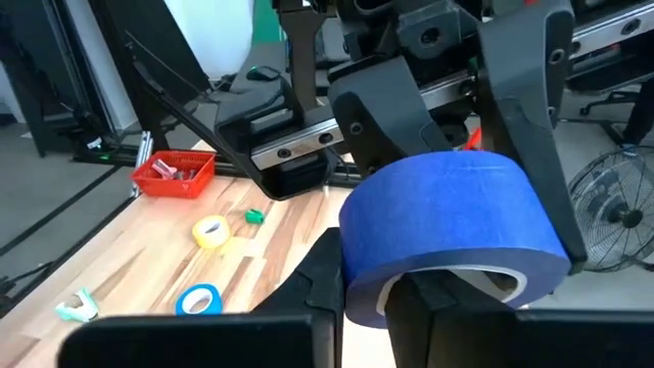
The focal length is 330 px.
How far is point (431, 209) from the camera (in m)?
0.076
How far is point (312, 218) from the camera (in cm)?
64.9
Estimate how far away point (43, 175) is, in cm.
248.2
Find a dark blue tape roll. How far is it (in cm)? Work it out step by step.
Location: (444, 213)
Opposite edges: (344, 250), (547, 218)
Apparent span = sqrt((547 - 344)**2 + (250 - 218)**2) = 206 px
Real span ~ 5.1 cm
Depth = focal length * real span / apparent span = 330 * 5.1 / 206 = 8.2 cm
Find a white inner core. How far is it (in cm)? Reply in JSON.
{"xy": [200, 294], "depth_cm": 49.9}
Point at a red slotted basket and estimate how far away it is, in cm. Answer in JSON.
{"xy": [187, 159], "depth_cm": 77.3}
